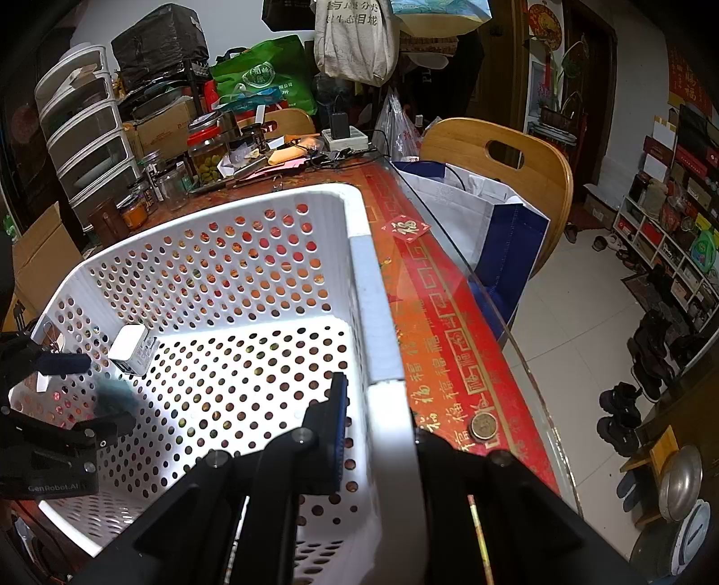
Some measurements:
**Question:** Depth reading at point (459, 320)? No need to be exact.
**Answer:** Depth: 10 inches.

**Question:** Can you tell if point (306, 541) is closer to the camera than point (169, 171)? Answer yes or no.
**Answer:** Yes.

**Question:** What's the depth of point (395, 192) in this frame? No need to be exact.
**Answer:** Depth: 17 inches.

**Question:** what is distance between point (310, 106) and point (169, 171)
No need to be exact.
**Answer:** roughly 27 inches

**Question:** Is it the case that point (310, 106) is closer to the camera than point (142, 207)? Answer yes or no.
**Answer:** No.

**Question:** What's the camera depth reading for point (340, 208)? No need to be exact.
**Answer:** About 6 inches from the camera.

